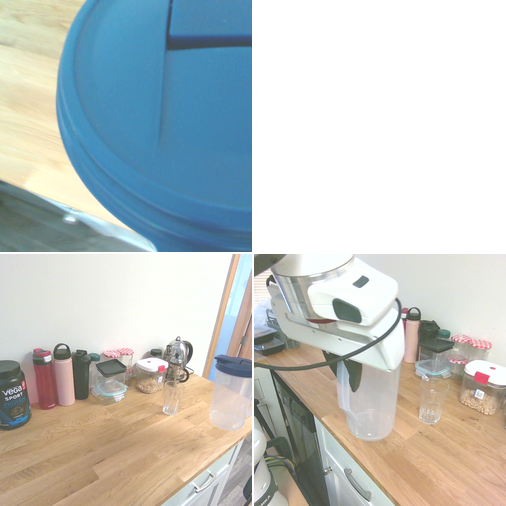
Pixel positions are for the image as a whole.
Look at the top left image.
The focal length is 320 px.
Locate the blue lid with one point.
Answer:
[191, 121]

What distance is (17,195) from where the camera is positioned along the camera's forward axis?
55.16 inches

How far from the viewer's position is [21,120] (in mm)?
478

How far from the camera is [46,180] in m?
0.437

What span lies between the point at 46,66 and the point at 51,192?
0.201m

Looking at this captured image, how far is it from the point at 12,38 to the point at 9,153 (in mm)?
203

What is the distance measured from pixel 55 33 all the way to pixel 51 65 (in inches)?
2.43

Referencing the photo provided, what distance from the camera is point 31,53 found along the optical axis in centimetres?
52.3

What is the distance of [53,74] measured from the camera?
50.2 cm

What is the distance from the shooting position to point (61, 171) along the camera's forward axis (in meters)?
0.440

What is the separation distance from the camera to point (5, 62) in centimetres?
52.2

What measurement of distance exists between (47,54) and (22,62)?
0.040 metres

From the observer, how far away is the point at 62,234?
131.6 cm

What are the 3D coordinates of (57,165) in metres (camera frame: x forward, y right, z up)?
(0.444, -0.094, -0.054)

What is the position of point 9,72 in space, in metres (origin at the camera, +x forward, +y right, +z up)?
(0.514, -0.183, 0.084)
